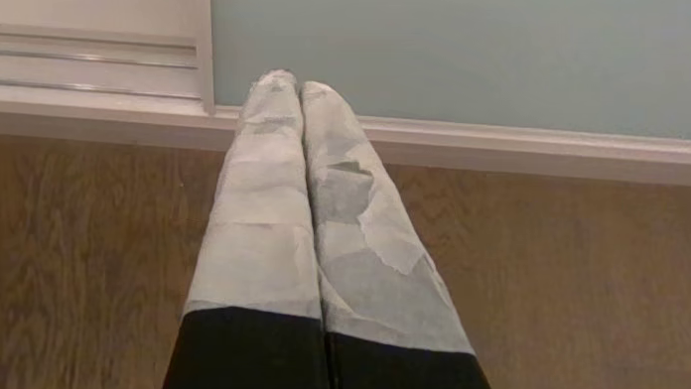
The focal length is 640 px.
[request] In three-dimensional space, how far apart are pixel (67,119) and pixel (141,96)? No need to be exact.
[reply] 10cm
[request] Pixel (612,383) is how far from pixel (392,26)? No need to be exact.
[reply] 46cm
[request] i need the depth for pixel (392,26)
No need to be exact.
[reply] 57cm
[request] Find the depth of pixel (141,96). No need to be exact.
[reply] 70cm
[request] What's the camera depth reading for pixel (186,65)? No need to be exact.
[reply] 73cm
[request] Which is closer to where the photo was taken from, pixel (67,119) or pixel (275,47)?
[reply] pixel (275,47)
